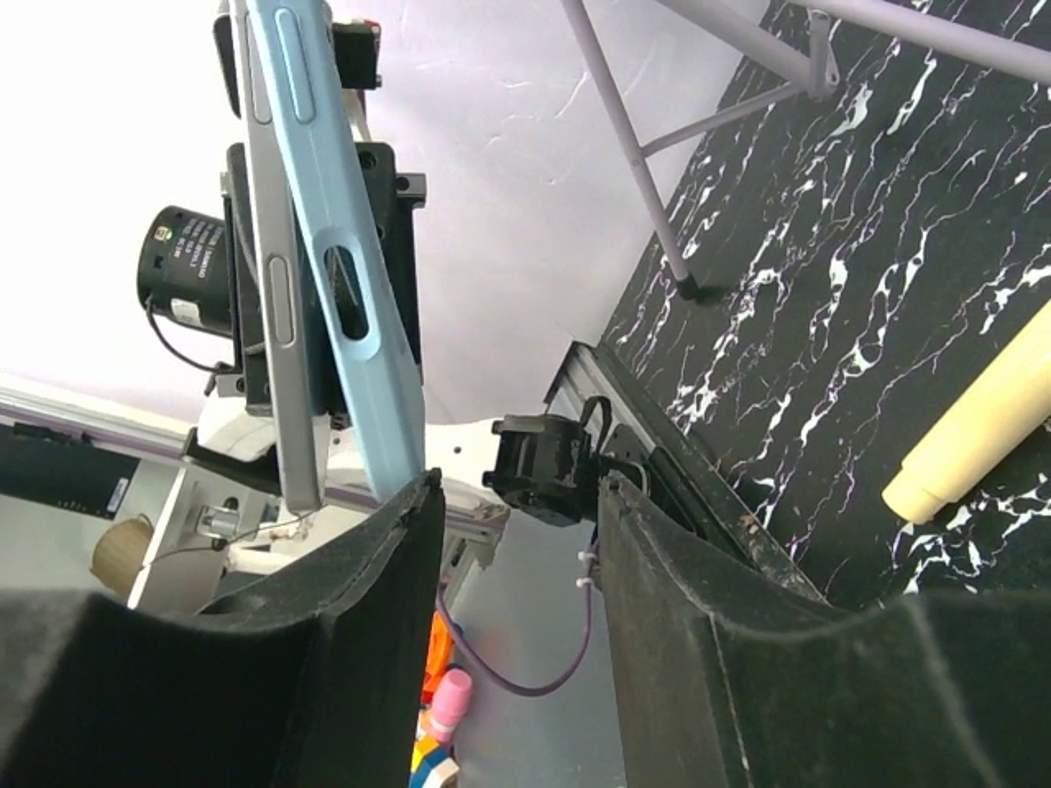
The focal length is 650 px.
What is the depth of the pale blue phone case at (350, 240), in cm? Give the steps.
Real size ≈ 1.3 cm
Edges: (307, 252), (376, 234)
Apparent size = √((376 − 307)² + (252 − 234)²) = 71 px
Depth = focal length × real size / apparent size = 650 × 1.3 / 71 = 11.9 cm
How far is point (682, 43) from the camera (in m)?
0.707
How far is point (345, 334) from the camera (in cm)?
12.8
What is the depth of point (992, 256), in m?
0.353
